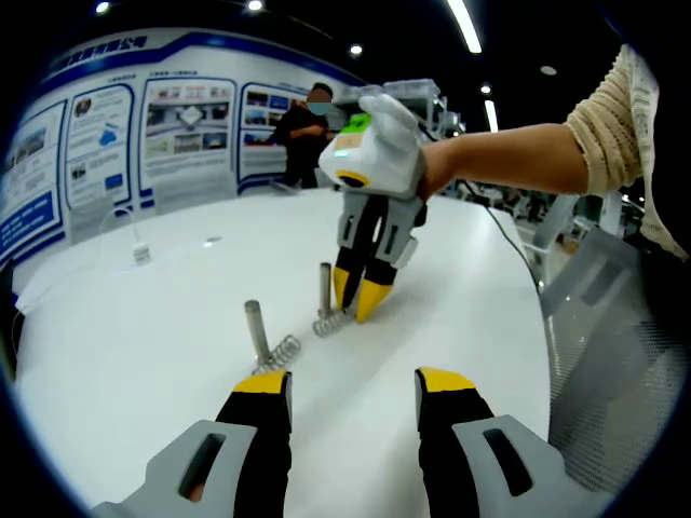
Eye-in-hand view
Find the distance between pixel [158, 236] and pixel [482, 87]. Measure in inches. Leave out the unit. 195.9
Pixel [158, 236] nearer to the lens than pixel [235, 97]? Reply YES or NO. YES.
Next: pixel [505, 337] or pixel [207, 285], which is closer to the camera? pixel [505, 337]
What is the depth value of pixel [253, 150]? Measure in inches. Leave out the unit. 76.6
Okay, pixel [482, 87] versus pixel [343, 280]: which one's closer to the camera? pixel [343, 280]
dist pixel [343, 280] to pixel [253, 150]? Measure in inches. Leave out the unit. 89.5
